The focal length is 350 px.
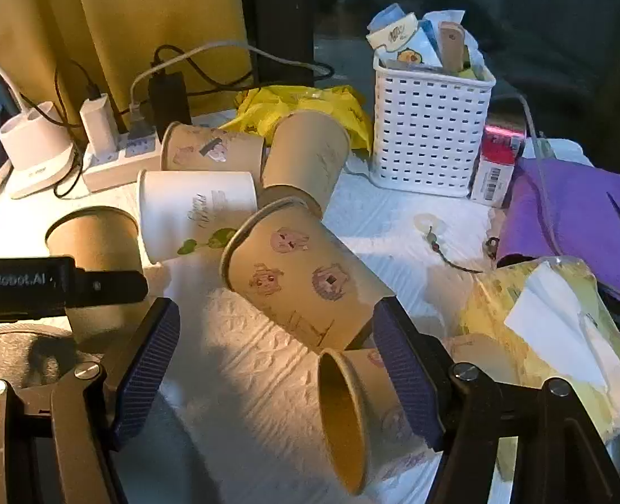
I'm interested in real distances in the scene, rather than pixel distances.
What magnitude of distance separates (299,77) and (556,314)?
34.7cm

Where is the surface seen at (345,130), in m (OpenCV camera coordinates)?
(0.033, -0.107, 0.294)

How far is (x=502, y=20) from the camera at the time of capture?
349mm

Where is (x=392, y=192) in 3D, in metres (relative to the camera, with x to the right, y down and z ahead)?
(0.078, -0.054, 0.314)

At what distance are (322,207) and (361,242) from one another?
44mm

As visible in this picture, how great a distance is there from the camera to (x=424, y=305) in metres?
0.23

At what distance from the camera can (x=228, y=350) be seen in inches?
8.33

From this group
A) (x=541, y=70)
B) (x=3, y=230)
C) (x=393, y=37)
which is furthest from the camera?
(x=541, y=70)

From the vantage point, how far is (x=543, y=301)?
13.9 centimetres

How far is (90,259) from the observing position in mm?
178

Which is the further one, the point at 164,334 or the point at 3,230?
the point at 3,230

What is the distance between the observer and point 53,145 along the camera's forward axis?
0.33 m

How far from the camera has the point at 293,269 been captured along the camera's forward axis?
0.18 meters

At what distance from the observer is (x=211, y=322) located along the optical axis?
8.87 inches

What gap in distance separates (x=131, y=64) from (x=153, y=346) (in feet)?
1.14

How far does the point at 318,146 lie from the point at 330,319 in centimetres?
15.2

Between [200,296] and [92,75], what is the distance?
1.004 feet

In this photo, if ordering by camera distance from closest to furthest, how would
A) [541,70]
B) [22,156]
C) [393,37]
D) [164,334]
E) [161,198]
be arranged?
[164,334], [161,198], [393,37], [22,156], [541,70]

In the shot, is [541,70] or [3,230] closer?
[3,230]

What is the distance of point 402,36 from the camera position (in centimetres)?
23.8

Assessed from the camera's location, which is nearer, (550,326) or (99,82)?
(550,326)

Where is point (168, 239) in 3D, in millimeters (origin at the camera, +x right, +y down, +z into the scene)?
(-98, -7, 226)

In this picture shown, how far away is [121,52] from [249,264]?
11.64 inches
